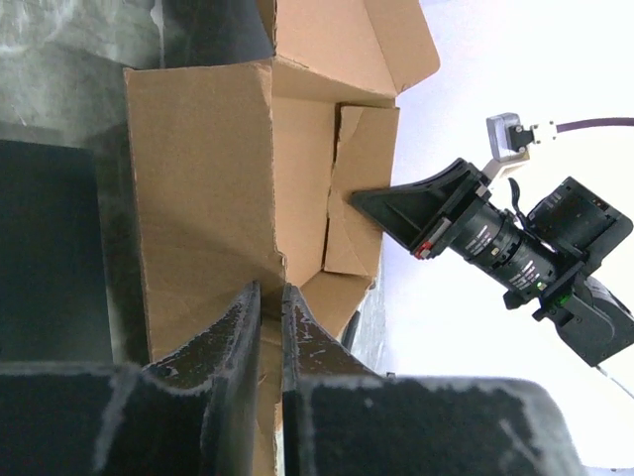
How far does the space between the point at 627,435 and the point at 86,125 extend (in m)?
0.90

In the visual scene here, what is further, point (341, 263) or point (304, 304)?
point (341, 263)

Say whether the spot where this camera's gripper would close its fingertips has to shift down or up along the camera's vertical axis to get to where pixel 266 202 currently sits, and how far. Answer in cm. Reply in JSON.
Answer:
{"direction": "up", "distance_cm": 2.9}

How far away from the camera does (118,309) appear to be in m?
0.20

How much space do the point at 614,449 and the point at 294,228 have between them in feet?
2.37

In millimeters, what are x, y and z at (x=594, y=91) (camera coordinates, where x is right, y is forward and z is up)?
(455, 726, 240)

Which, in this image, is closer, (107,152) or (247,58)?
(107,152)

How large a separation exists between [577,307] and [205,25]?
39.4cm

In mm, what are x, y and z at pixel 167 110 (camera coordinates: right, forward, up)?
(-47, 133, 40)

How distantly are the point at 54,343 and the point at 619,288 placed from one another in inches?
32.53

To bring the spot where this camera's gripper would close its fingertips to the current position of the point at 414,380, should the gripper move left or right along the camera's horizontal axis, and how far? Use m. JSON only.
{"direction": "right", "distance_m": 0.023}

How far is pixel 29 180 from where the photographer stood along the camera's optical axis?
0.457ft

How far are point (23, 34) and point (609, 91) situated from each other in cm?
82.6

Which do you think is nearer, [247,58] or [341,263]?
[247,58]

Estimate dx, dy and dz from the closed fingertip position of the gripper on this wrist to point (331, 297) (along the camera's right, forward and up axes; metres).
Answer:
(0.029, 0.281, -0.040)

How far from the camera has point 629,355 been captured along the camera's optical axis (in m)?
0.42

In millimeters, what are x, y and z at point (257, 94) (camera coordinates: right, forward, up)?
(-18, 125, 42)

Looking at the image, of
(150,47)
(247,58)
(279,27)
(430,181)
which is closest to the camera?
(279,27)

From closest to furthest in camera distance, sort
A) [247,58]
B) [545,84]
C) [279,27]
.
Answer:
[279,27]
[247,58]
[545,84]

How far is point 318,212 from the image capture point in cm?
44.3

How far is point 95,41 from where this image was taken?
0.645 ft

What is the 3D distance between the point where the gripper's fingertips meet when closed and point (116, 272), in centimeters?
10.1

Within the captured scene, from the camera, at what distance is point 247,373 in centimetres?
9.0

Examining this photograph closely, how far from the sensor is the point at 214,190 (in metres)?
0.14

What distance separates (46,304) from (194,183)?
0.07 metres

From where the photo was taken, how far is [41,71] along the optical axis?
0.17m

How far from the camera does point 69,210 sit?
0.15 meters
